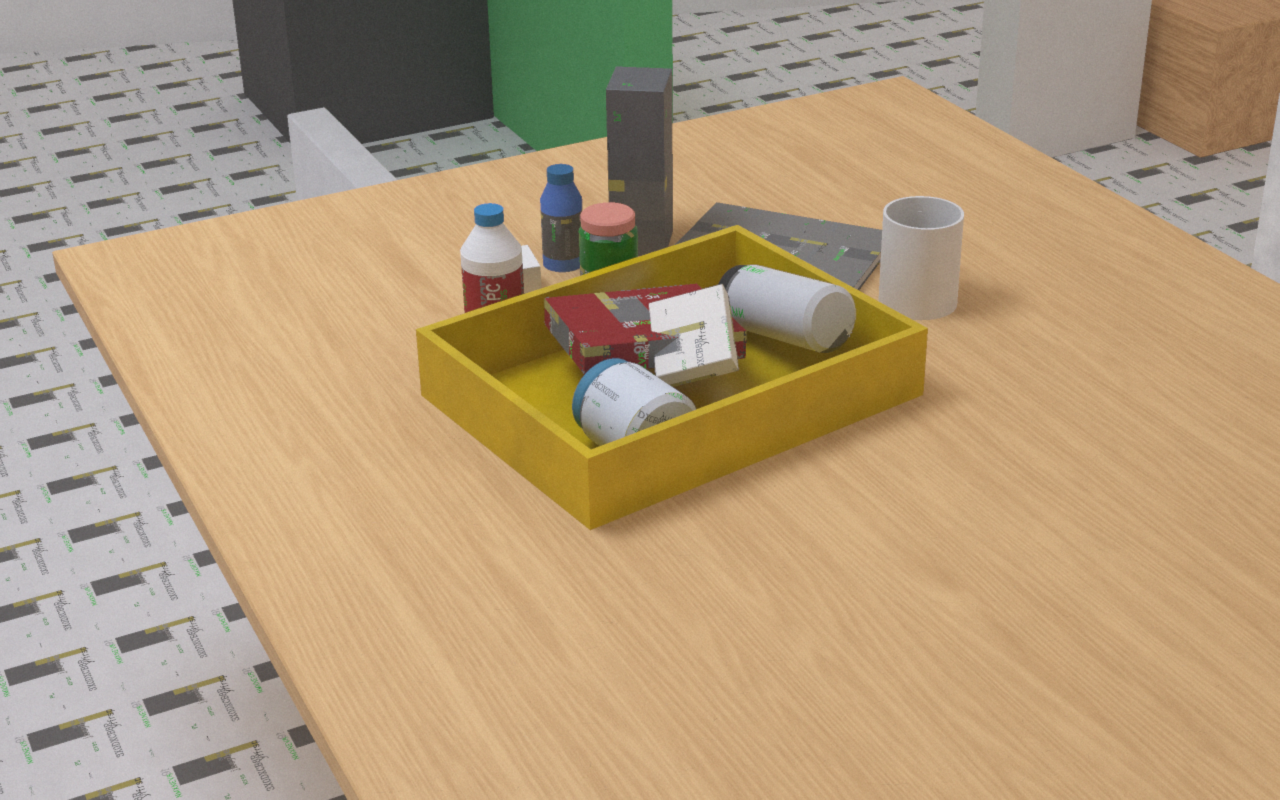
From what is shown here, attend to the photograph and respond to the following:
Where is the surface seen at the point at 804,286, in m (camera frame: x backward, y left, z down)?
(-1.872, -0.162, -0.112)

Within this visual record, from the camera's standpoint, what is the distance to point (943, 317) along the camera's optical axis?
6.649 feet

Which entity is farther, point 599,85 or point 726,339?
point 599,85

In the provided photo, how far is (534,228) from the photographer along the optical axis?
223.6cm

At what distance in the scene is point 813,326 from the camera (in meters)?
1.853

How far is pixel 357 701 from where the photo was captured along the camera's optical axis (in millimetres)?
1484

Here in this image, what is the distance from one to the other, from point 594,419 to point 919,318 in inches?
17.61

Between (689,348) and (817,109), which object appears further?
(817,109)

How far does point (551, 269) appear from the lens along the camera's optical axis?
2.136 metres

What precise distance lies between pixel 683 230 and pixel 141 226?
6.518 ft

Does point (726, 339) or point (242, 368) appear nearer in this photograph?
point (726, 339)

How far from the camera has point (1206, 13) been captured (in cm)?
406.4

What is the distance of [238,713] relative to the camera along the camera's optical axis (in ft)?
8.334

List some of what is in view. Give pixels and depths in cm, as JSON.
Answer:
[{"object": "box", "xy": [695, 335], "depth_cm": 180.8}]

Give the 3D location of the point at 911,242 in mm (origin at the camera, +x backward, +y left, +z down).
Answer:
(-1980, -283, -164)

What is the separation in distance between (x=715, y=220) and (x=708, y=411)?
1.795ft

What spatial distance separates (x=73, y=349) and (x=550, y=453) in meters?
1.977

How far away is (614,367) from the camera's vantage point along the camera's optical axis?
5.788 feet
